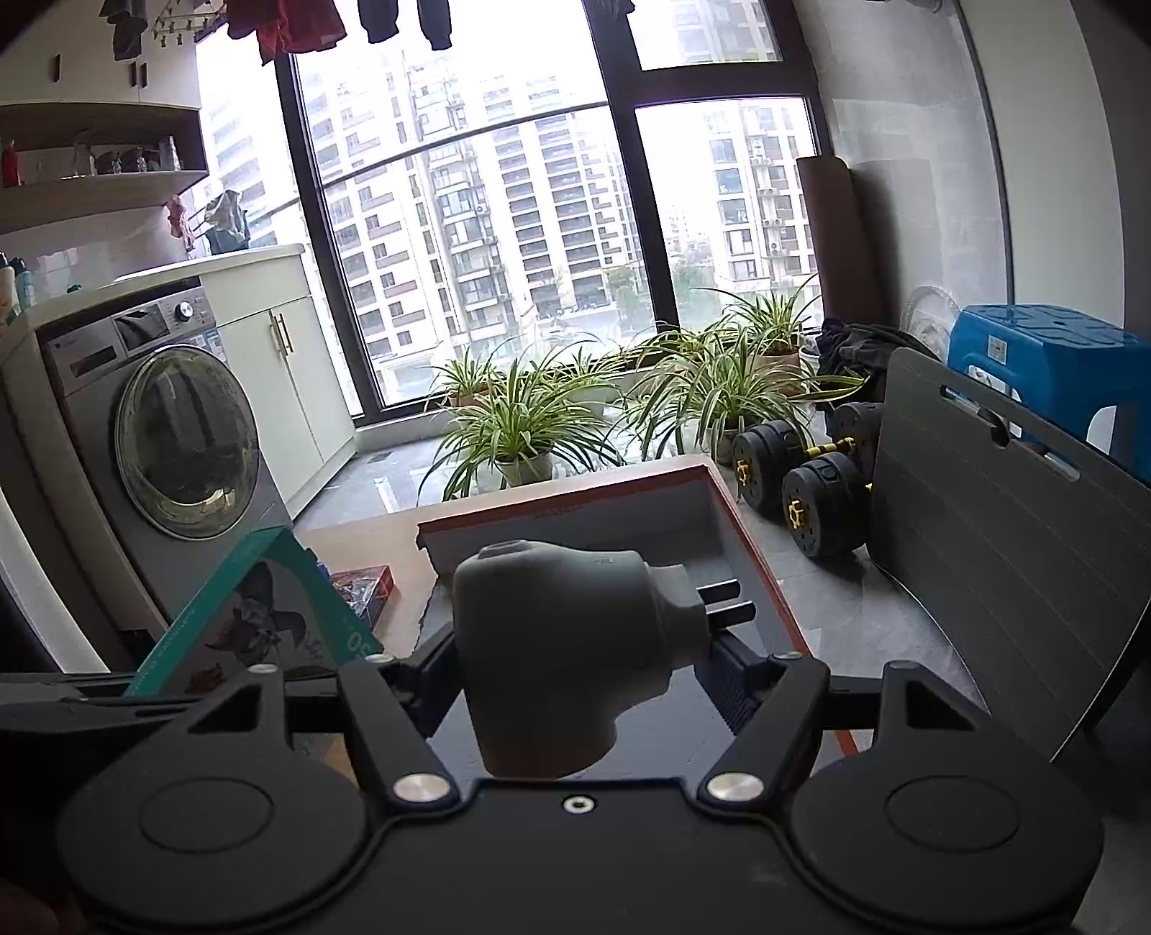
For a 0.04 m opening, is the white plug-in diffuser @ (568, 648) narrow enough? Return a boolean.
false

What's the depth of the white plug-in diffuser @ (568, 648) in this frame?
10.9 cm

